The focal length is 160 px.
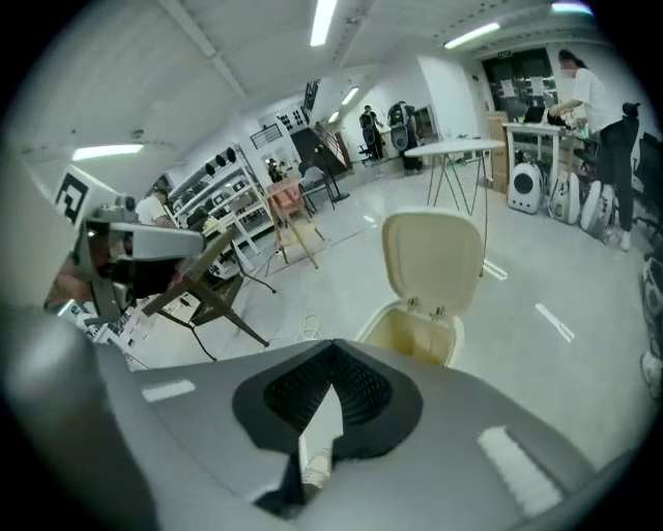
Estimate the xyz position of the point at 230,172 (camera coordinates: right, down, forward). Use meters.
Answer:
(-1.906, -1.677, 2.353)

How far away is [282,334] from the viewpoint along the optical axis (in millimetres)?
956

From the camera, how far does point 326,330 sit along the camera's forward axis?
865 mm

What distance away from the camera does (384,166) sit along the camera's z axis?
3335 millimetres

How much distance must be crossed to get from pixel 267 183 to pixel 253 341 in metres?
3.21

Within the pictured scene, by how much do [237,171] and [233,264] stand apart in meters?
1.80

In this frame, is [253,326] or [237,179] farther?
[237,179]

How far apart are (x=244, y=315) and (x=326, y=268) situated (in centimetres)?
85.7

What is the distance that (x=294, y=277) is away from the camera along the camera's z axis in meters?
1.44

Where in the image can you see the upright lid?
[432, 256]

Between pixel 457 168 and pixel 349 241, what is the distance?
2770 mm

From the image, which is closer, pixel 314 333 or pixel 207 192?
pixel 314 333

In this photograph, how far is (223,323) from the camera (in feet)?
4.30

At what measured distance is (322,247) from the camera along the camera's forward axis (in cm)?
169.3

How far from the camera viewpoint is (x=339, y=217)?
224.2 centimetres

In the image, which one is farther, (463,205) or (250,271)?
(250,271)

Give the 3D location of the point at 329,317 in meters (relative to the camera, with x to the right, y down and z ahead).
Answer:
(-0.022, 0.335, 0.929)

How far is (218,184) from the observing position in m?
2.48
